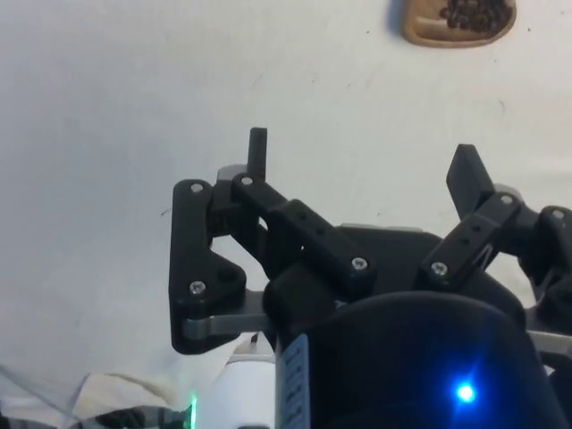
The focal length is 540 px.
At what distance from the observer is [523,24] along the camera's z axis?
0.46 meters

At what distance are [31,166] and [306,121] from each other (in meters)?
0.26

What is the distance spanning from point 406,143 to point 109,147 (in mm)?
282

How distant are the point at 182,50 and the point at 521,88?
304 mm

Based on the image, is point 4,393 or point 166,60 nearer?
point 166,60

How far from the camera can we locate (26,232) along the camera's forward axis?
57.1cm

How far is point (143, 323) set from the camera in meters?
0.68

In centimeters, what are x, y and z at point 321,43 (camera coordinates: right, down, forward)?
(2.8, -15.1, 45.6)

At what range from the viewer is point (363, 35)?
1.492 feet

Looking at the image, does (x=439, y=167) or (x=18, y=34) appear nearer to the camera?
(x=18, y=34)

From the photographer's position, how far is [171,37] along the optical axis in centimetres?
44.5

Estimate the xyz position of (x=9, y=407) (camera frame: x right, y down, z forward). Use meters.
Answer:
(-0.397, 0.261, 0.779)

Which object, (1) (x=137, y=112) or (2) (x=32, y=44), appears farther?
(1) (x=137, y=112)

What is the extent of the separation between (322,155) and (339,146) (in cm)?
1.9

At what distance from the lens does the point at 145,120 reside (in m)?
0.49

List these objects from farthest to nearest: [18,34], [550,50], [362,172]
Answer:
[362,172]
[550,50]
[18,34]

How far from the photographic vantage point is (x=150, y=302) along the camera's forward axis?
65.7cm

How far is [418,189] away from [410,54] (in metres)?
0.15

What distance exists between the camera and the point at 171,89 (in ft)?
1.56

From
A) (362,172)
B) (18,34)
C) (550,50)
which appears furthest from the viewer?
(362,172)

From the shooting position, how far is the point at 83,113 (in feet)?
1.59

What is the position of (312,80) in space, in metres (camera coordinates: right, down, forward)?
(0.021, -0.126, 0.479)

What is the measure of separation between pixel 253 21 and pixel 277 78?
0.05 m
